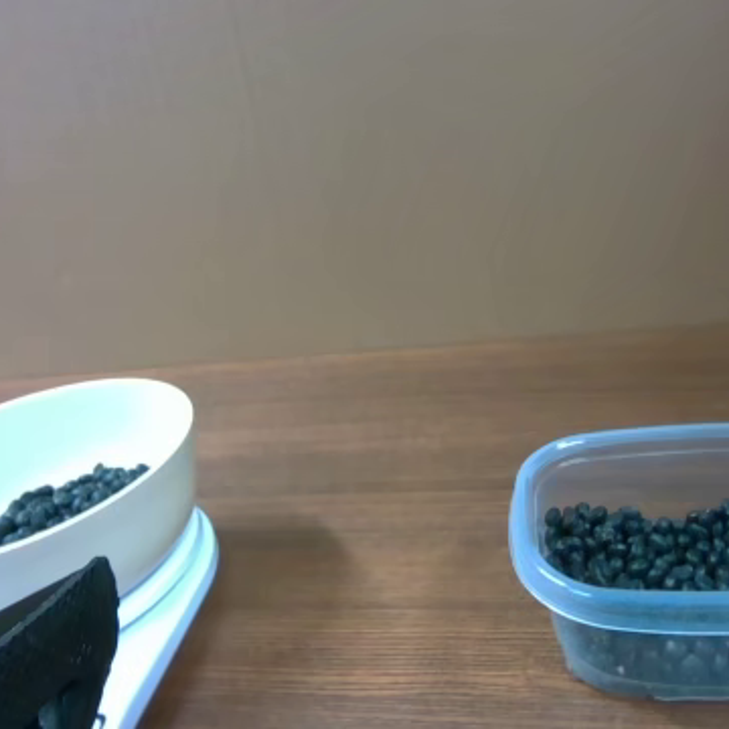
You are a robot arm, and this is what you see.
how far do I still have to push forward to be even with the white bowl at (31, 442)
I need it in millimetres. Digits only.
266
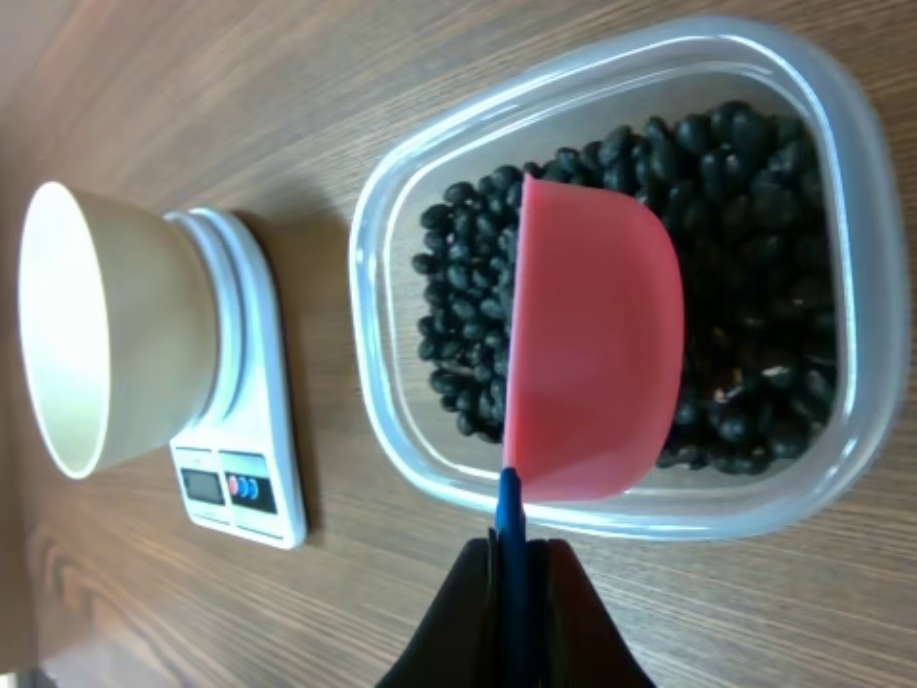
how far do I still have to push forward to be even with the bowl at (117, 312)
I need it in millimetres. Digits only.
207
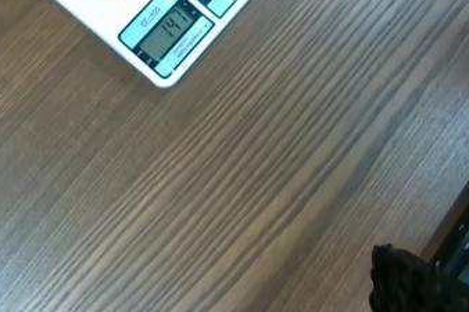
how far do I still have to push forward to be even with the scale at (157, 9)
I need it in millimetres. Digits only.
312
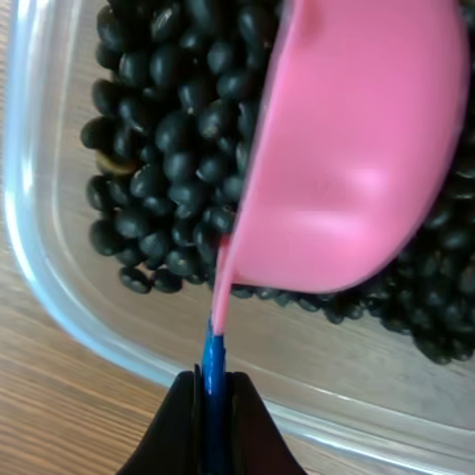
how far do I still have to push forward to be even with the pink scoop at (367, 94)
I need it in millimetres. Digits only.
23
